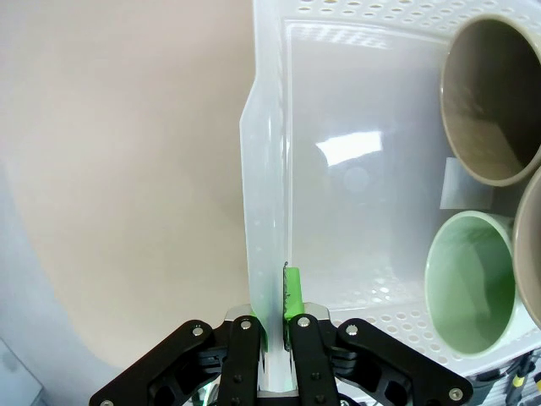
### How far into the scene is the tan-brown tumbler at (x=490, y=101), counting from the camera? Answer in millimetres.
151 millimetres.

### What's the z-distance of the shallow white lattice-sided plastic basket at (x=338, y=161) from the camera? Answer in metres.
0.207 metres.

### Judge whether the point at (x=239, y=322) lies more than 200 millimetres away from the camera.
No.

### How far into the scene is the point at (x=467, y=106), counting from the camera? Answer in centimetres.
15.8 centimetres.

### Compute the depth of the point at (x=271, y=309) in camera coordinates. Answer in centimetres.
11.6 centimetres.

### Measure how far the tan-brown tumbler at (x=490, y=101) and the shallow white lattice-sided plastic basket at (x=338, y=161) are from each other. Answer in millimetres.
114 millimetres.

